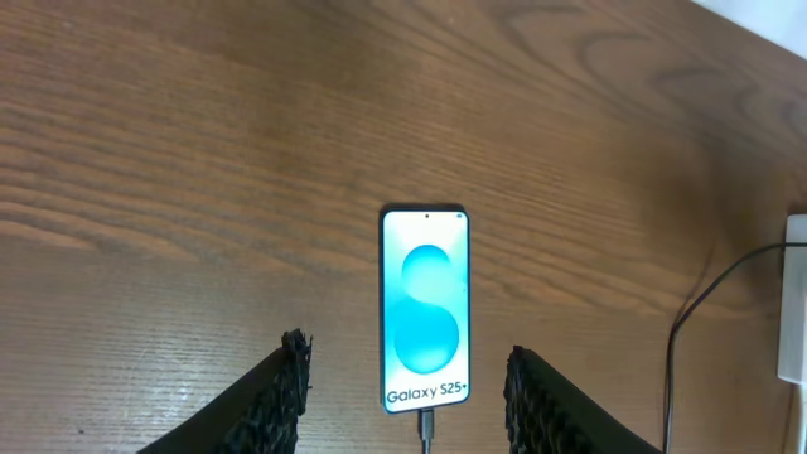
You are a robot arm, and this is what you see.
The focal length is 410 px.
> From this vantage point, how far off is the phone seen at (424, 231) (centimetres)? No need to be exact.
33 cm.
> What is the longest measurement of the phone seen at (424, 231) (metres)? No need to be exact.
0.16 m.
